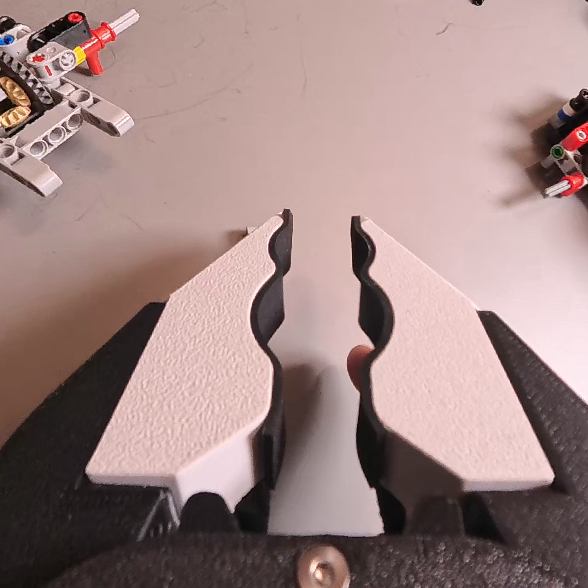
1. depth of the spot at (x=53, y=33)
Approx. 165 millimetres.
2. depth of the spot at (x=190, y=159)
Approx. 186 millimetres.
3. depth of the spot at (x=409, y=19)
Approx. 240 millimetres.
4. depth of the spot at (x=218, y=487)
Approx. 70 millimetres.
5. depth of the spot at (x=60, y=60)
Approx. 162 millimetres.
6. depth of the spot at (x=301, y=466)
Approx. 153 millimetres.
